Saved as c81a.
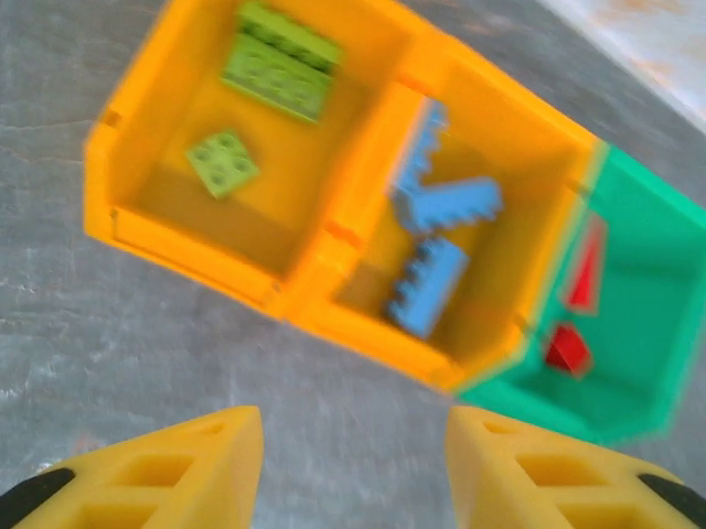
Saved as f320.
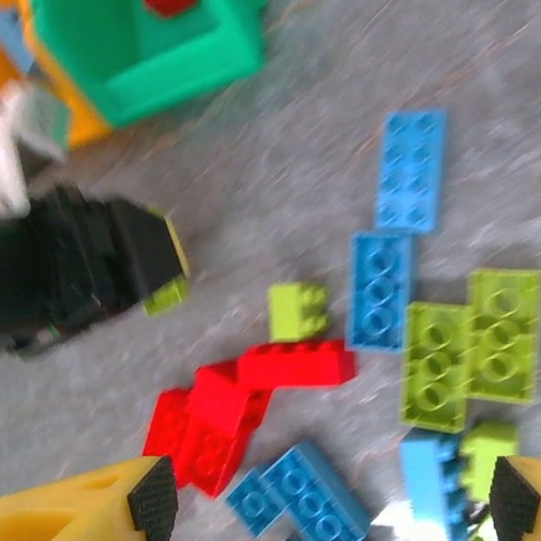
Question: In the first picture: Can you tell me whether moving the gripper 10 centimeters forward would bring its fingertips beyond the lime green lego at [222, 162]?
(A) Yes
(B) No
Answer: (B) No

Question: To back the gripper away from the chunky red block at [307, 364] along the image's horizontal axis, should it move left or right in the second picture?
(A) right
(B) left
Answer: (A) right

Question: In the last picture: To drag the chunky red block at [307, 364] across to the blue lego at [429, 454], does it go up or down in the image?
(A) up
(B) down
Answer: (B) down

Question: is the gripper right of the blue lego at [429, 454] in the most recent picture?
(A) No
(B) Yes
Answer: (A) No

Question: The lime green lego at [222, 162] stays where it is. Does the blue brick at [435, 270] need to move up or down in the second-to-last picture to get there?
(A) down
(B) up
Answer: (B) up

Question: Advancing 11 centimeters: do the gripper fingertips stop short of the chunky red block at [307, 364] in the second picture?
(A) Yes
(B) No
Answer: (A) Yes

